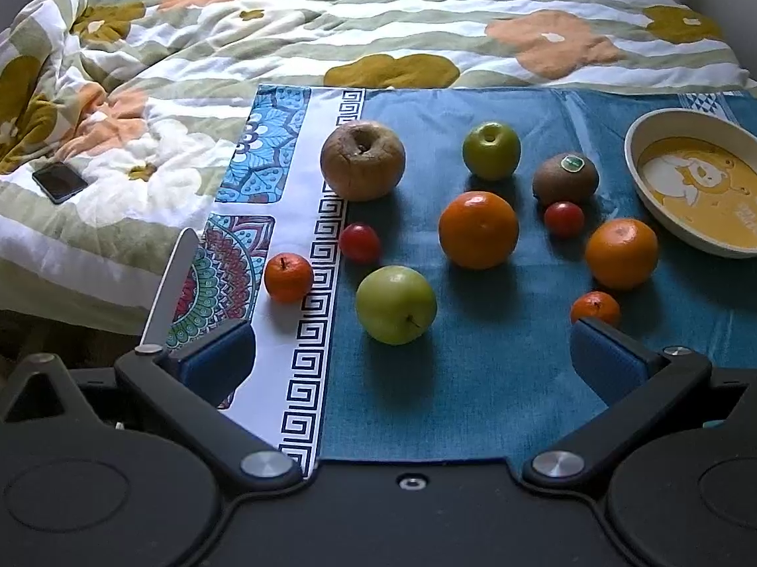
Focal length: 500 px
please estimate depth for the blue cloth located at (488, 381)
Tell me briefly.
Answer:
Approximately 0.328 meters.
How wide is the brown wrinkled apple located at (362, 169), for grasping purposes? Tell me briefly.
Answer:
It measures about 0.073 meters.
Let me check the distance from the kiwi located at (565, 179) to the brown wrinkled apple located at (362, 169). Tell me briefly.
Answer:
It comes to 0.174 meters.
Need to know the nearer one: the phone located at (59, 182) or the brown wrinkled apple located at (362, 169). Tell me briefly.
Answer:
The brown wrinkled apple, I think.
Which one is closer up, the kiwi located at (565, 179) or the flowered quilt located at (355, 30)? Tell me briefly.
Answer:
The closer one is the kiwi.
